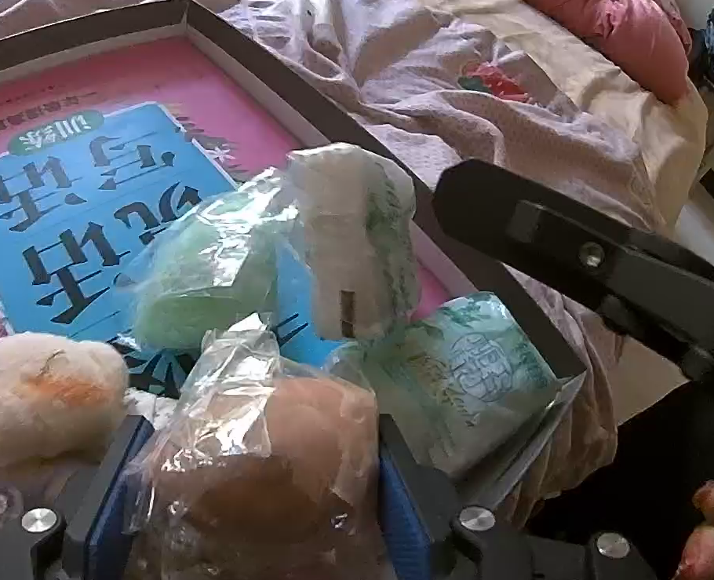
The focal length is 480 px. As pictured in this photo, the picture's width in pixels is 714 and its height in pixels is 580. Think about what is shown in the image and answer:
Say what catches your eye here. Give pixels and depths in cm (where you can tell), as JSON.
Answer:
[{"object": "cream plush toy", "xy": [24, 405], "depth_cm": 8.9}, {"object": "dark-rimmed tray", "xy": [16, 67], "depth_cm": 20.0}, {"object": "flat green-printed tissue pack", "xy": [464, 381], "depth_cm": 15.3}, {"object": "clear bag", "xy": [267, 476]}]

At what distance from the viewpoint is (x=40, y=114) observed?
0.196 meters

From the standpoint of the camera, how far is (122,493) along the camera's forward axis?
7.9cm

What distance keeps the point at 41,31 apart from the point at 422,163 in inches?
8.88

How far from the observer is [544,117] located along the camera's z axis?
346 millimetres

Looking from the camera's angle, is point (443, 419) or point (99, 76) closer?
point (443, 419)

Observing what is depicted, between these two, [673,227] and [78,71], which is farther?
[673,227]

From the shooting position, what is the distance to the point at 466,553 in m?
0.074

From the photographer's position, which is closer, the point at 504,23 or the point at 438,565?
the point at 438,565

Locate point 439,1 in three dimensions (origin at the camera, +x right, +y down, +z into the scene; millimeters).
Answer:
(105, -312, 457)

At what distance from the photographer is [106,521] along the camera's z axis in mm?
69

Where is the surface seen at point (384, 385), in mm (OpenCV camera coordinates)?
(9, 29, 147)

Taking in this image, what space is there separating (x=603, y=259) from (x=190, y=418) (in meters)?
0.091

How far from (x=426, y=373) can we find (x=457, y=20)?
0.379 metres

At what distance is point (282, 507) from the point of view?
0.089 m

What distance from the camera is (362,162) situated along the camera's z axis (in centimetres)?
12.7

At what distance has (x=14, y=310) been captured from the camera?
0.142 meters

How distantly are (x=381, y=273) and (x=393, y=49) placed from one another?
0.892 ft
